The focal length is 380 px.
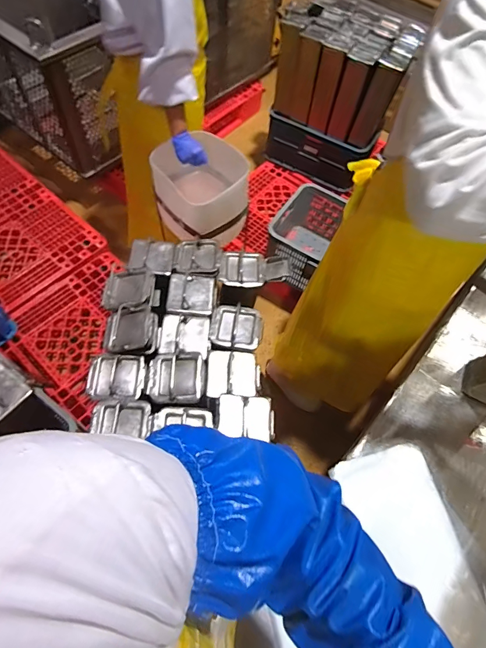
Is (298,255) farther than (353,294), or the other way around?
(298,255)

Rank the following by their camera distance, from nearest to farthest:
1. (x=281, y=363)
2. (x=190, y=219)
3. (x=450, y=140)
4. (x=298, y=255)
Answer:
(x=450, y=140), (x=190, y=219), (x=281, y=363), (x=298, y=255)

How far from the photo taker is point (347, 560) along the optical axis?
30.9 cm

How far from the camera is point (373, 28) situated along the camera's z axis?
60.00 inches

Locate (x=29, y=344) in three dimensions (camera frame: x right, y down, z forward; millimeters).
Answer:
(-807, 77, 1430)

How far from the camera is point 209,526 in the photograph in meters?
0.236

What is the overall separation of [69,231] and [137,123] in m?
0.584

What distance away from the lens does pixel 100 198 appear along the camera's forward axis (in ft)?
6.656

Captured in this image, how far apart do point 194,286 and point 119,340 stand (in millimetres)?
216

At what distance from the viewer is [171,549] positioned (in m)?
0.198

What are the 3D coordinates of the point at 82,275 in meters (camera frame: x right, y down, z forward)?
(-0.675, -0.203, 1.588)

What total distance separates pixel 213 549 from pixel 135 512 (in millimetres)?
74

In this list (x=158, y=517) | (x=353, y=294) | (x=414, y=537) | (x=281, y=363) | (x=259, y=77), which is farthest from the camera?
(x=259, y=77)

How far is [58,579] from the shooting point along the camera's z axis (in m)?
0.146

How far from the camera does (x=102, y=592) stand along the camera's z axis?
0.157m

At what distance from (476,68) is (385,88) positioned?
1.286 meters

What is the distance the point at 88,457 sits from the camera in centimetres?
17.7

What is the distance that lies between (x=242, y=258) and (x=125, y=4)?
688 millimetres

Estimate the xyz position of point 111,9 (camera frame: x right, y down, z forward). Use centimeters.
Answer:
(-32.6, -78.0, 93.6)

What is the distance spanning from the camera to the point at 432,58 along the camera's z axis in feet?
1.566

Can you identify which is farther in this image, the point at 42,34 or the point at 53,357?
the point at 42,34

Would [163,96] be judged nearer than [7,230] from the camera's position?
Yes

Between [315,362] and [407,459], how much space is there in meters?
0.449
